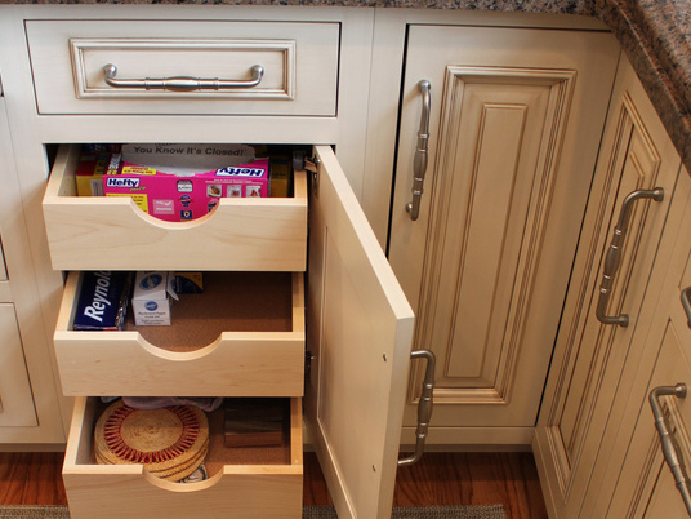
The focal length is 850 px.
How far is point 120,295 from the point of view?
126cm

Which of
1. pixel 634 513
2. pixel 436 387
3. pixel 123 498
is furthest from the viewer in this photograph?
pixel 436 387

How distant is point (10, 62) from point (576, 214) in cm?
79

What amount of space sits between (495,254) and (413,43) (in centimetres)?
35

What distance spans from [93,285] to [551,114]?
0.69 metres

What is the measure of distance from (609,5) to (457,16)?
0.59 feet

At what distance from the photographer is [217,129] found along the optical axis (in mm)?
1120

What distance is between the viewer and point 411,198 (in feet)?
3.94

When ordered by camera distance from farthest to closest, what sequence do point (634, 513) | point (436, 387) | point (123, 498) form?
point (436, 387), point (123, 498), point (634, 513)

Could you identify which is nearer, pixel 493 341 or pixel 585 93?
pixel 585 93

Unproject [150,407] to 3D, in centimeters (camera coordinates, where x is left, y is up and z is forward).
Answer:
(31, -23, 133)

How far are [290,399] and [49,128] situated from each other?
53 centimetres

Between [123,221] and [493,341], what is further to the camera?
[493,341]

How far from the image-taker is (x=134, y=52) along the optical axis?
3.44 feet

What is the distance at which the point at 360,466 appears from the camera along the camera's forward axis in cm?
104

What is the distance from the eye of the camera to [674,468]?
82cm

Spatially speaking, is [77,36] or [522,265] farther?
[522,265]

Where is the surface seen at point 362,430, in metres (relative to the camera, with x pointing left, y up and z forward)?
(-0.02, -0.20, 1.01)

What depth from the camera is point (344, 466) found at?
1144 millimetres

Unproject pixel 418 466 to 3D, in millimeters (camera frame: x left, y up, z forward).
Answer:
(-131, -373, 1535)

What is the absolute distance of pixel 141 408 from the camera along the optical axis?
1.32 m

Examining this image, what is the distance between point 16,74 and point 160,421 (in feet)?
1.83

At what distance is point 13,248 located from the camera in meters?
1.20
